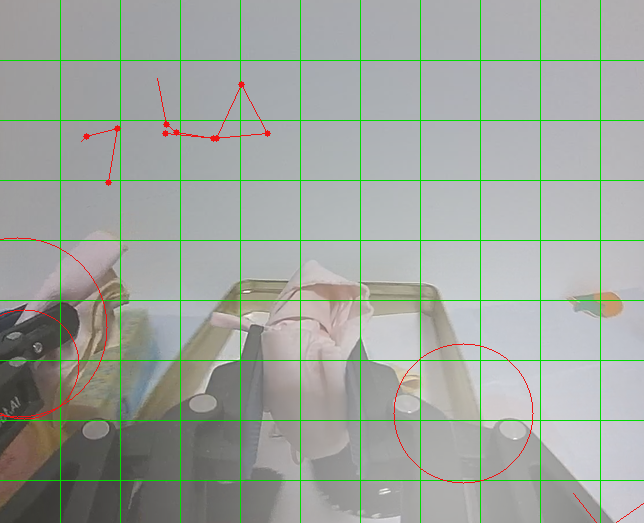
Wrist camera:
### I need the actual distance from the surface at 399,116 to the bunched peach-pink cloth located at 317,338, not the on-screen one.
231 mm

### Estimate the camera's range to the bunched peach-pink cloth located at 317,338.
Approximately 99 mm.

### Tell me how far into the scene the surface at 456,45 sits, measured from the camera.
Looks like 247 mm.

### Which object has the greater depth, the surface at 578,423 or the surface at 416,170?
The surface at 416,170 is further.

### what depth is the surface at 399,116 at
I'd estimate 270 mm.

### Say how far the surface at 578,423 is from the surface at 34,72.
About 572 mm, straight-line.

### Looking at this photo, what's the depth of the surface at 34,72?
It's 233 mm away.

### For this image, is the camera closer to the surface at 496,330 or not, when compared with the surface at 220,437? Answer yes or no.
No.

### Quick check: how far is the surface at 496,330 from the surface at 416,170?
My estimate is 167 mm.

